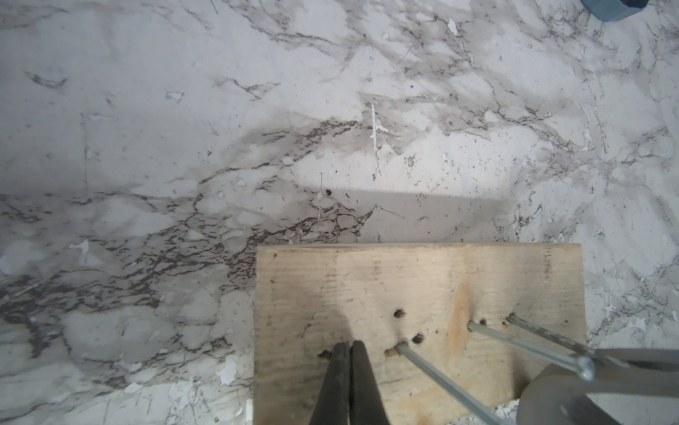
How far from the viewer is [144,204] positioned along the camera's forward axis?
99 mm

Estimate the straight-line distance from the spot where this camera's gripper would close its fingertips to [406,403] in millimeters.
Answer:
34

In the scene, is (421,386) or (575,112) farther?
(575,112)

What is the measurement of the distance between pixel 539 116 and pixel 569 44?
0.072 m

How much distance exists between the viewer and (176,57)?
0.344 feet

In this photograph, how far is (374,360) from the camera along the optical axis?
9.4 centimetres

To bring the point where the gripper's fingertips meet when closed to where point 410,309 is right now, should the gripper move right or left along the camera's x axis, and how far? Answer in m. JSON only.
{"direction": "right", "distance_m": 0.028}

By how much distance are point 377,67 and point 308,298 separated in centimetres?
12.3

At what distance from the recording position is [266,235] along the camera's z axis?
114 mm

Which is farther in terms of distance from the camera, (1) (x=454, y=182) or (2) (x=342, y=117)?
(1) (x=454, y=182)

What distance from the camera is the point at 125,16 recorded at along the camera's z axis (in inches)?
3.91

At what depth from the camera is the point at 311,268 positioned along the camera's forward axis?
0.089 m

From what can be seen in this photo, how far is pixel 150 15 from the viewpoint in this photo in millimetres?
102

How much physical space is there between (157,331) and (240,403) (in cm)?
4.7

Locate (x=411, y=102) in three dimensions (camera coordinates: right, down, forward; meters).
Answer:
(0.041, -0.064, 0.143)

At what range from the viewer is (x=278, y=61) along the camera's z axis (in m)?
0.119

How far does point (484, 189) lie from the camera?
159 mm

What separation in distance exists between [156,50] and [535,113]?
236 millimetres

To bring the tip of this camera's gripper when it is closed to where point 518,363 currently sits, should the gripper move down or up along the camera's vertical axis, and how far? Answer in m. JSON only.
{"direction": "down", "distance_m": 0.020}

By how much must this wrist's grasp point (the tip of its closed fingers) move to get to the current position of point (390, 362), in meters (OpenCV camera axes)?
(0.019, 0.005, 0.001)

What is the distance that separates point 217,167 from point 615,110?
32.4 cm

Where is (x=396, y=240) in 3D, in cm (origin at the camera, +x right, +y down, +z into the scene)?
(3.0, 1.3, 13.6)

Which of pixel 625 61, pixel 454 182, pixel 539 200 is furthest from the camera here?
pixel 625 61

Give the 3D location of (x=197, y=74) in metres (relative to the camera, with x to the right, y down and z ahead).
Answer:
(-0.065, -0.060, 0.107)

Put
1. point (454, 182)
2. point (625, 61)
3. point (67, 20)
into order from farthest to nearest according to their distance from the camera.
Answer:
point (625, 61) > point (454, 182) > point (67, 20)

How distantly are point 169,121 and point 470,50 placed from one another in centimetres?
18.2

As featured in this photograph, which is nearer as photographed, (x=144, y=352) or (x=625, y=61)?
(x=144, y=352)
